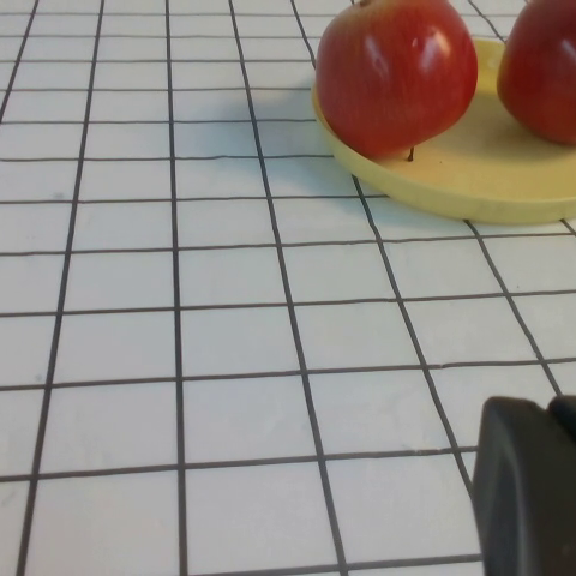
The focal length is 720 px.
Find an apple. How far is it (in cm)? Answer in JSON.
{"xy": [395, 83], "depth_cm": 34.1}
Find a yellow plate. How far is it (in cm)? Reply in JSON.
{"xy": [486, 171], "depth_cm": 38.5}
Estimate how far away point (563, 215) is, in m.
0.35
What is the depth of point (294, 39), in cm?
50.7
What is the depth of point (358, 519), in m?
0.23
